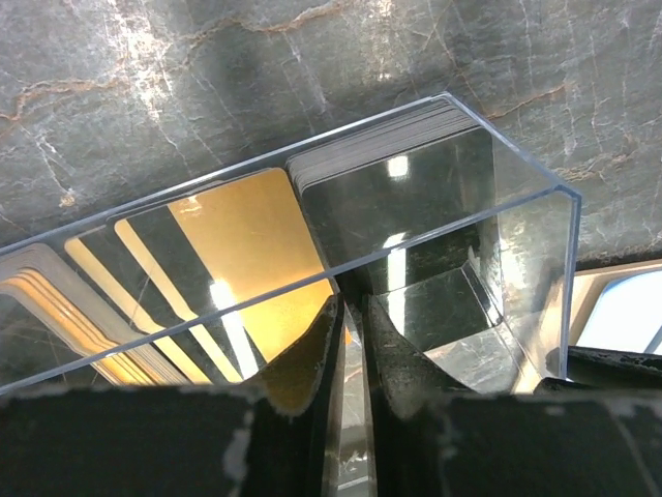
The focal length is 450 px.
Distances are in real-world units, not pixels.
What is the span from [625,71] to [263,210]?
0.421 ft

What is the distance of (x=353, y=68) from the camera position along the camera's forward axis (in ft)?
0.419

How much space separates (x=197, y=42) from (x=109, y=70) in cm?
2.4

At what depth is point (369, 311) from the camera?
0.408ft

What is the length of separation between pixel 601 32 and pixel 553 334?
94 mm

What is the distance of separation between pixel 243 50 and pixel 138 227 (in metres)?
0.064

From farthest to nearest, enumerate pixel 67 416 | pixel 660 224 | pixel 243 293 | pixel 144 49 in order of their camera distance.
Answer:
pixel 660 224, pixel 243 293, pixel 144 49, pixel 67 416

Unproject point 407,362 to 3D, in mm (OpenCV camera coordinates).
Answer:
(15, 23, 88)

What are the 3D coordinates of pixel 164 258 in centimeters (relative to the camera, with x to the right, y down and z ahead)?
(-5.5, 0.3, 15.2)

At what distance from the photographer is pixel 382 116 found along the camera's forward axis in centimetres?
13.5

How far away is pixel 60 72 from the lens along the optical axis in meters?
0.117

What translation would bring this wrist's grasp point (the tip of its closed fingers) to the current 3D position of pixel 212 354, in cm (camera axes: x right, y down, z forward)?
(-5.5, 2.3, 3.2)

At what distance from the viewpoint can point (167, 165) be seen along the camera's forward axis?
0.136 meters

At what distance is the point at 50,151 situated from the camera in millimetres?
128

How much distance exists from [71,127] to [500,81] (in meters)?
0.125

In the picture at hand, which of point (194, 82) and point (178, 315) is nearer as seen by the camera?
point (194, 82)

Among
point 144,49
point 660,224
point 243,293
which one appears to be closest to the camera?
point 144,49

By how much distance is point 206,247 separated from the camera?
0.153 m

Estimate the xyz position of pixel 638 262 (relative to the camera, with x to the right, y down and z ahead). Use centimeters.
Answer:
(14.3, 0.6, 19.8)

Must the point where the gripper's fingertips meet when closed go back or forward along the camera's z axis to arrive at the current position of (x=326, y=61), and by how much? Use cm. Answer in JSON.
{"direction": "back", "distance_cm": 2.4}

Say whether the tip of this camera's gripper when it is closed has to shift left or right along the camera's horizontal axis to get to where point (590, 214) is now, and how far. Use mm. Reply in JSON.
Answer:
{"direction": "right", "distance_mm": 99}

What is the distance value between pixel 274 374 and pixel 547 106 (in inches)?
4.92

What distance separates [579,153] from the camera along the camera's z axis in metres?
0.158

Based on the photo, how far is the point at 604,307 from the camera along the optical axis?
0.209m

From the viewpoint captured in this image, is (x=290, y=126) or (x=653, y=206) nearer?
(x=290, y=126)

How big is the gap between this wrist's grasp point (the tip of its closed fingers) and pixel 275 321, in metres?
0.041

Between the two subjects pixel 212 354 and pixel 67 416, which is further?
pixel 212 354
